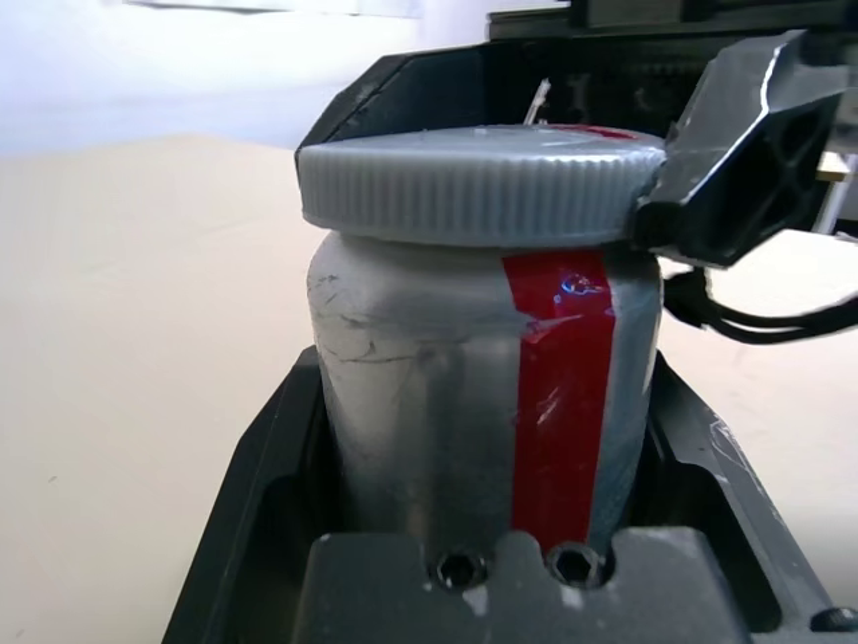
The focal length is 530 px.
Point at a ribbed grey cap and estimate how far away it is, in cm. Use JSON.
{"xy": [504, 187], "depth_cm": 6.2}
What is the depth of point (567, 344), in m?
0.068
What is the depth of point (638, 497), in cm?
8.7
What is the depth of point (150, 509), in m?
0.210
